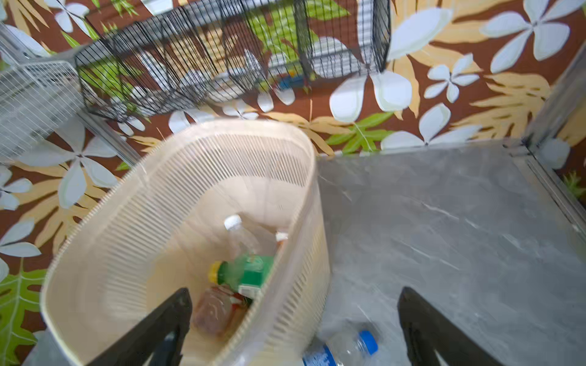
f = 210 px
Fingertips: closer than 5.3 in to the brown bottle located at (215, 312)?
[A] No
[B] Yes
A
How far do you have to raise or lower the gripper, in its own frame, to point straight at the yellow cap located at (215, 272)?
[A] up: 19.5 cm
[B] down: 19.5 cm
B
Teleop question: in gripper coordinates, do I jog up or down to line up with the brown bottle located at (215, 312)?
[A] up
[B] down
B
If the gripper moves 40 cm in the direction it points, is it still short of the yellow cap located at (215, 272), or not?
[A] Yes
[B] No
B
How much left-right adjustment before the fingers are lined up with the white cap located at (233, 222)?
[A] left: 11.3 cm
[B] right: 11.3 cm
A
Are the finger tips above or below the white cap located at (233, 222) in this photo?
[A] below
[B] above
A
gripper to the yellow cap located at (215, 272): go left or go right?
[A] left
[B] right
A
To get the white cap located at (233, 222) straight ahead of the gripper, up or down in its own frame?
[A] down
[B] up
A
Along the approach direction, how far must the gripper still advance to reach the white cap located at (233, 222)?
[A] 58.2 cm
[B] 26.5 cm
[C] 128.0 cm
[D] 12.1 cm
B
